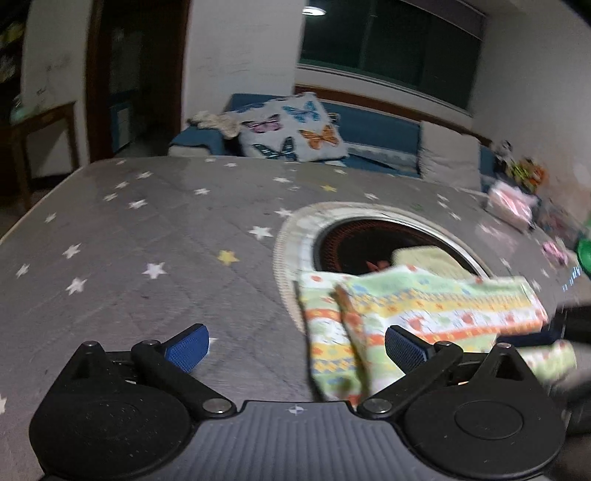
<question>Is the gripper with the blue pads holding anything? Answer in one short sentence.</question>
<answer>No, its jaws are open and it doesn't appear to be holding anything.</answer>
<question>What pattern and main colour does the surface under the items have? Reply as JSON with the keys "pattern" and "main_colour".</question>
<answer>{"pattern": "stars", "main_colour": "grey"}</answer>
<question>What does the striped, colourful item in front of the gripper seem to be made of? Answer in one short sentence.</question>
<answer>It seems to be made of soft fabric.</answer>
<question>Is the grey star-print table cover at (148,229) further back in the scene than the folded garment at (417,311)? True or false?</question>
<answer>true</answer>
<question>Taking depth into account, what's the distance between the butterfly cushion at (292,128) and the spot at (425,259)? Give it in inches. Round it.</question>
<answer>52</answer>
